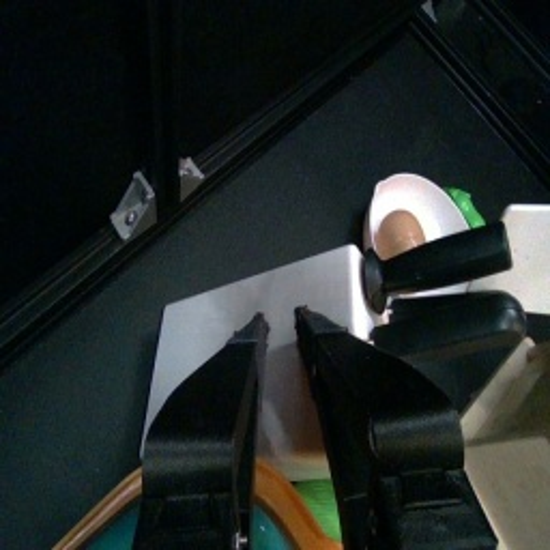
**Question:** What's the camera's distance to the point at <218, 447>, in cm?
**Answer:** Estimated at 7.1 centimetres.

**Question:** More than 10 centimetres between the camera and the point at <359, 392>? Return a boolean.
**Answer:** False

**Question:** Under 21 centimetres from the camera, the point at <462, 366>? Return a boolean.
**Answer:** False

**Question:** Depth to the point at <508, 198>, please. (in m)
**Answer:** It's roughly 0.383 metres from the lens.

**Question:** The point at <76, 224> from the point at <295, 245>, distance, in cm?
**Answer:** I'd say 16.4 centimetres.

